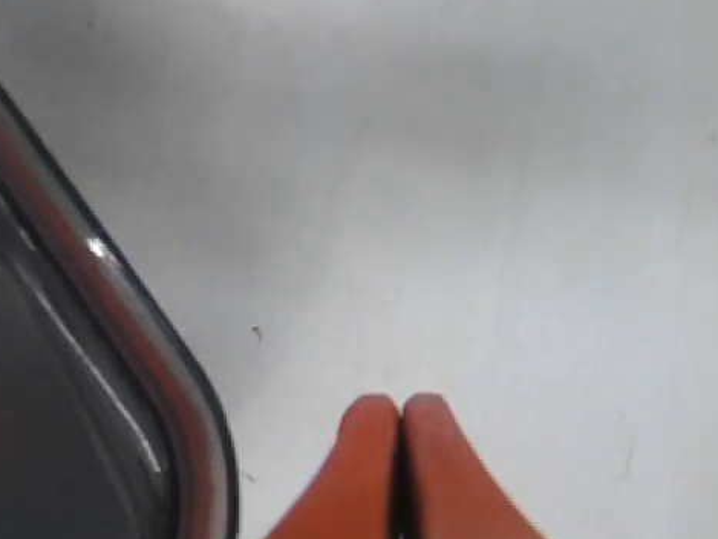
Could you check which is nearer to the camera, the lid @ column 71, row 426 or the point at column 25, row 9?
The lid @ column 71, row 426
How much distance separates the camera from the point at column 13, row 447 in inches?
Approximately 8 inches
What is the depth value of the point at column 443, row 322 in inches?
Approximately 9 inches
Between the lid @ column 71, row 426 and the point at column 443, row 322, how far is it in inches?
Approximately 4 inches
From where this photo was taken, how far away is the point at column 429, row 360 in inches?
Approximately 9 inches
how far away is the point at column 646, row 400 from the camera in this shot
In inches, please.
Approximately 9 inches
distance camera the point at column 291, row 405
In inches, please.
Approximately 8 inches
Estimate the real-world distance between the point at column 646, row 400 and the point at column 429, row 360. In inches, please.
Approximately 3 inches
